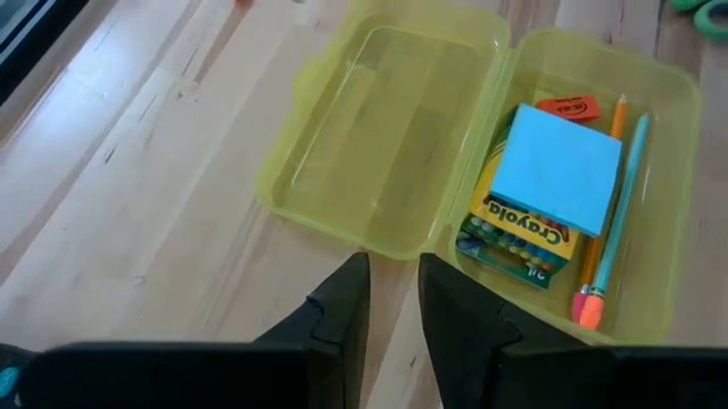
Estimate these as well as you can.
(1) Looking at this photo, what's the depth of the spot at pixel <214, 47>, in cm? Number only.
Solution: 32.5
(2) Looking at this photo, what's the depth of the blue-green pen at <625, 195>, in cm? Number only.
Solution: 27.5
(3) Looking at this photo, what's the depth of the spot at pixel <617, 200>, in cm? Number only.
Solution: 28.0
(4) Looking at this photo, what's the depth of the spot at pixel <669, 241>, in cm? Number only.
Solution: 27.5
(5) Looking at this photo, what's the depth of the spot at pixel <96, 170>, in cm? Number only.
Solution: 28.6
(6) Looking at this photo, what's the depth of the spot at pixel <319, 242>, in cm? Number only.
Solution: 27.2
